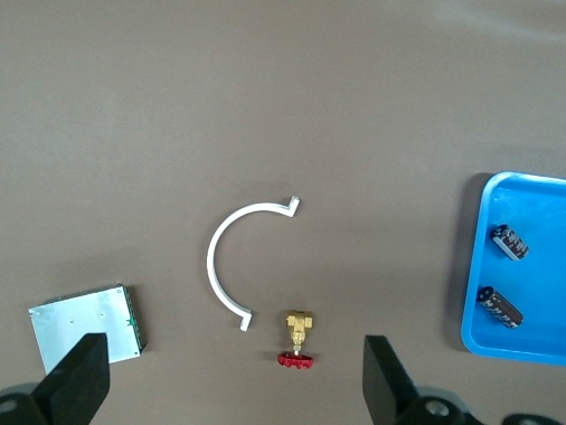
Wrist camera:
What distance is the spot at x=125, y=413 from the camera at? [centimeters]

62.6 cm

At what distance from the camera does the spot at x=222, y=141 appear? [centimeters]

60.8 cm

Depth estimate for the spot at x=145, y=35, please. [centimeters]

58.8 cm

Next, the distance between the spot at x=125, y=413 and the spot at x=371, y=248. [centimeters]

42.9 cm

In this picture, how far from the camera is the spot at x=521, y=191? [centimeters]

64.6 cm

